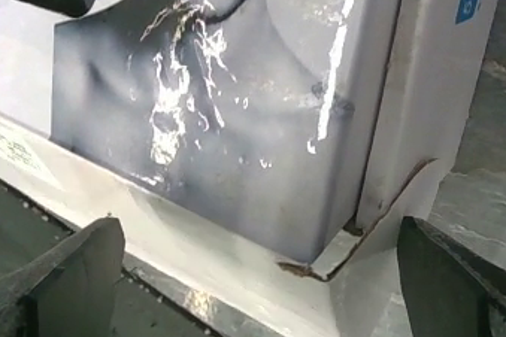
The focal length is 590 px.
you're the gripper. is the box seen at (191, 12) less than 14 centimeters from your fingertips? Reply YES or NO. YES
